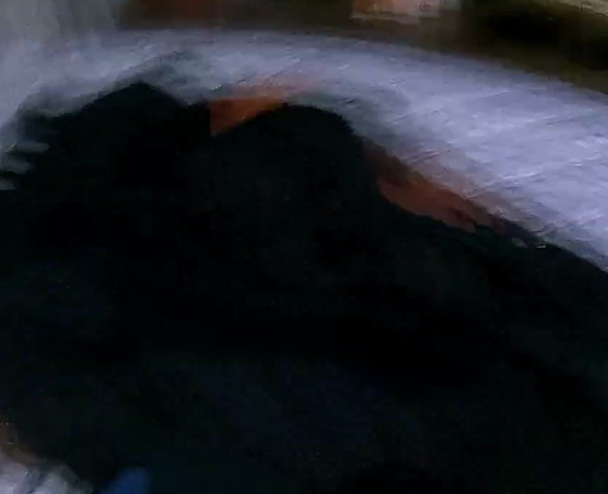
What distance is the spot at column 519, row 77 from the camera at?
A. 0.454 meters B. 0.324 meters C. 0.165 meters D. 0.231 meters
A.
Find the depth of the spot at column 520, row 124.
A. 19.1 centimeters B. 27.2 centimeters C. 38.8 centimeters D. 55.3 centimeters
C.
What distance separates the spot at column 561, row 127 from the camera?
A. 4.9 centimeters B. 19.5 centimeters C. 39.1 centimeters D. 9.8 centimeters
C.
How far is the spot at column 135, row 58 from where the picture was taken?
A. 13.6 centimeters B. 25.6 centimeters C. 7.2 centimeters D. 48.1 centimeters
D.
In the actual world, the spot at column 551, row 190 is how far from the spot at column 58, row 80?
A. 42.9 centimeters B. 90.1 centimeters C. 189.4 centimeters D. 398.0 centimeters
A.
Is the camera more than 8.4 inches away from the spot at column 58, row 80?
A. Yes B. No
A.
